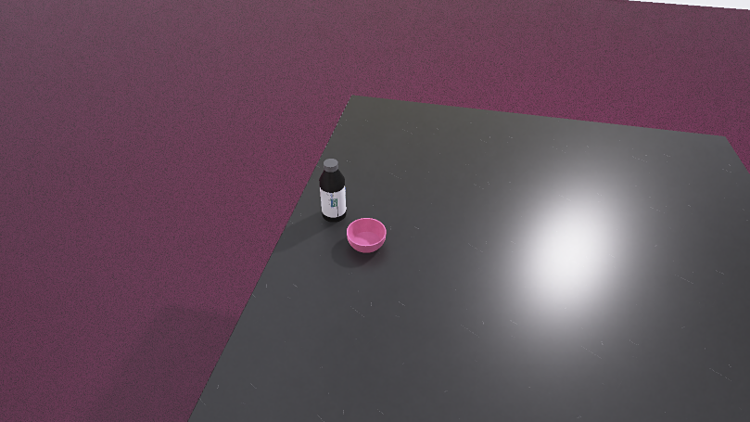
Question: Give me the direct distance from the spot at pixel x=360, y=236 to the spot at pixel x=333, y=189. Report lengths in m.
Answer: roughly 0.12 meters

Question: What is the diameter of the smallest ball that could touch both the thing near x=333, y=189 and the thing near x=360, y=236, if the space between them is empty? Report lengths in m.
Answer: roughly 0.05 meters

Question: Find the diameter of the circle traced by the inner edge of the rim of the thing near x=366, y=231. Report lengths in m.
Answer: roughly 0.08 meters

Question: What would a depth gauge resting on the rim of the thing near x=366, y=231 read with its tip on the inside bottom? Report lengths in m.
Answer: roughly 0.03 meters

